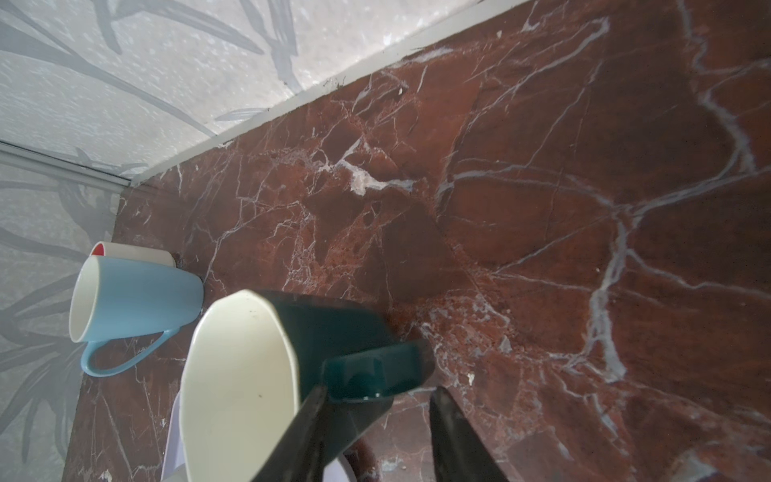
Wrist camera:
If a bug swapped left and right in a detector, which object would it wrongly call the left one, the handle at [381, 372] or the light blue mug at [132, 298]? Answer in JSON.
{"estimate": "the handle"}

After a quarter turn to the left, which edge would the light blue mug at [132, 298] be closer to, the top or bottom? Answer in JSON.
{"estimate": "bottom"}

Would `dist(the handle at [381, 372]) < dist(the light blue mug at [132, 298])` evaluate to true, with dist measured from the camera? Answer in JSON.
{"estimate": "yes"}

